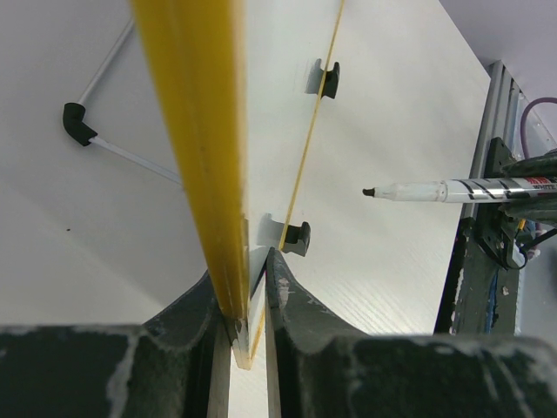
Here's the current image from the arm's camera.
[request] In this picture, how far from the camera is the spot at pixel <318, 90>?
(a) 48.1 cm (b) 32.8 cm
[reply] b
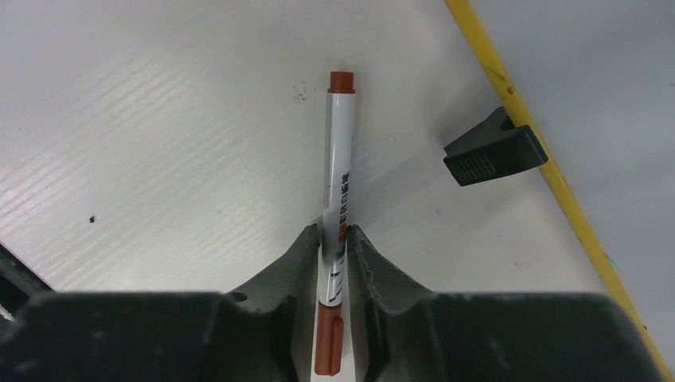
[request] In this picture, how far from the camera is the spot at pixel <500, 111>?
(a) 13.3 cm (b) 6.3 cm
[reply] a
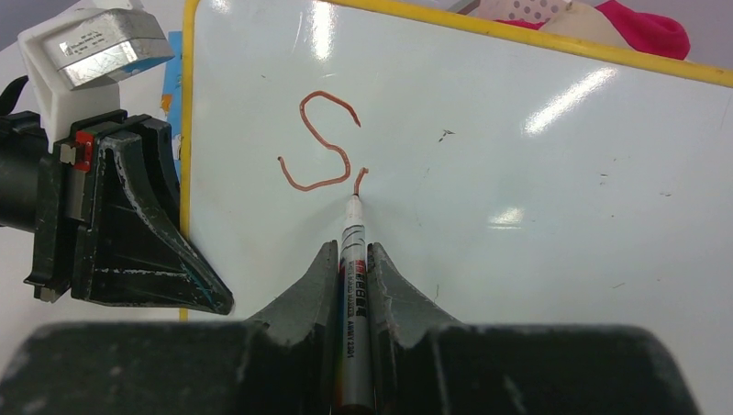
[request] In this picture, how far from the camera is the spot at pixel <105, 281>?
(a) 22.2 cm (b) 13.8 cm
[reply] a
